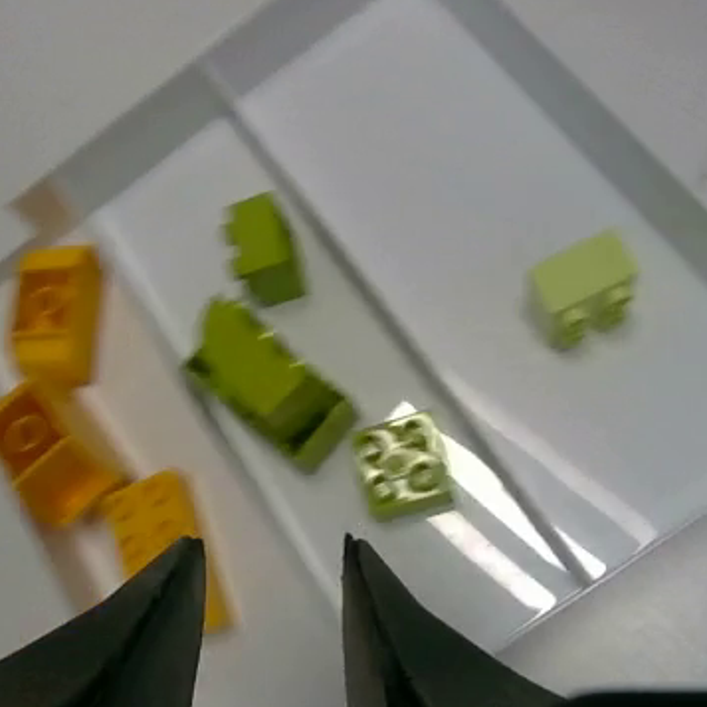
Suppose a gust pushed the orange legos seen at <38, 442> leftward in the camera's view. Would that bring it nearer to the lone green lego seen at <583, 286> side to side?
no
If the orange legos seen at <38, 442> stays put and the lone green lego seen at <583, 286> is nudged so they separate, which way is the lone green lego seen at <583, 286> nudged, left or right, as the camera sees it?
right
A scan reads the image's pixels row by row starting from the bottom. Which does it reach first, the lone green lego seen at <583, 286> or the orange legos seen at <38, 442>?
the orange legos
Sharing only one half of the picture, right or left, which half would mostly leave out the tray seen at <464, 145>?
left
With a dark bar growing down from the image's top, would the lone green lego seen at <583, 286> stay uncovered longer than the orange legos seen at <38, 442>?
no
